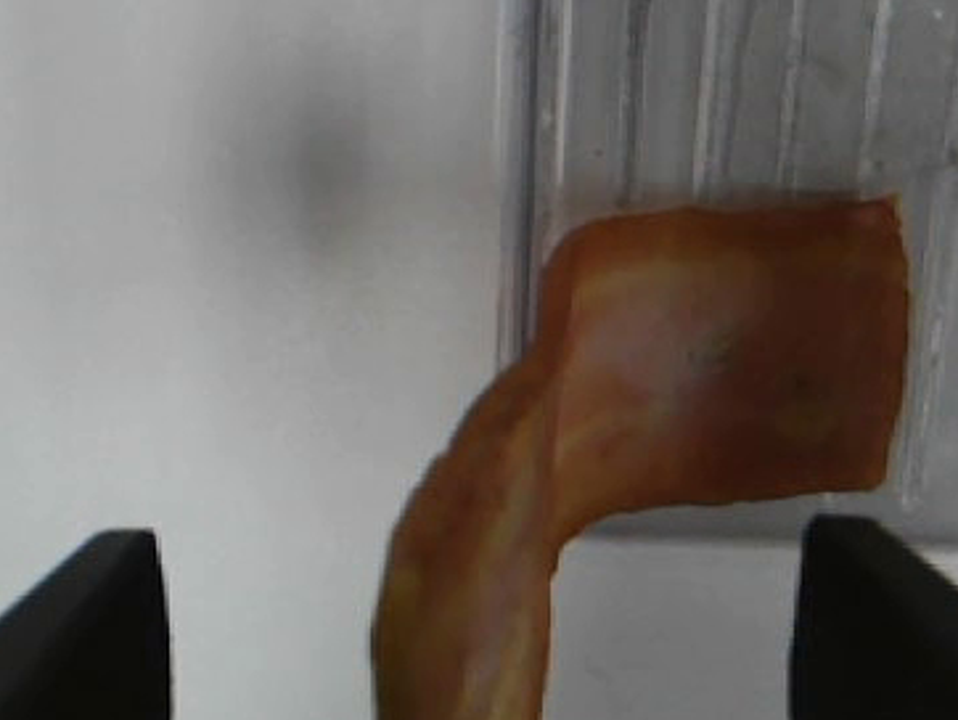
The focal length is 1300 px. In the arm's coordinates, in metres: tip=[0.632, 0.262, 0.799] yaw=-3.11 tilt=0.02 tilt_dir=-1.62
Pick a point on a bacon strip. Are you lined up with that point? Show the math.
Bacon strip: pixel (718, 356)
Spot straight below the gripper: (473, 615)
Offset right in the image ≈ 0.035 m
Offset up in the image ≈ 0.001 m
Image right, in the arm's axes = (cos(yaw), sin(yaw)) = (cos(-3.11), sin(-3.11)) = (-1.000, -0.032)
Image up, in the arm's axes = (-sin(yaw), cos(yaw)) = (0.032, -1.000)
Move = offset right × image right + offset up × image up = 0.035 × (-1.000, -0.032) + 0.001 × (0.032, -1.000) = (-0.035, -0.002) m
Target = tip + move = (0.632, 0.262) + (-0.035, -0.002) = (0.597, 0.260) m
Length of the move = √((-0.035)² + (-0.002)²) = 0.035 m
Lined up (within 0.02 m)? 0.035 ≥ 0.02, so no
